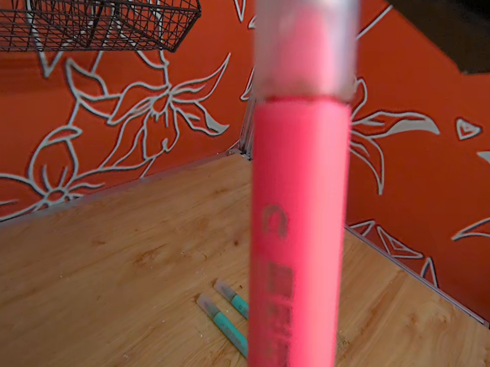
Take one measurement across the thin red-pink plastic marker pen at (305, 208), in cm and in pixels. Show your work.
Actual span: about 1.4 cm
Edge pixels: (252, 207), (344, 209)
Span in pixels = sqrt((344 - 252)^2 + (209 - 207)^2) = 92 px
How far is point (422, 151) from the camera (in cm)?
66.5
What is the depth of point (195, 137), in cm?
75.0
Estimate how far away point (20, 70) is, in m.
0.433
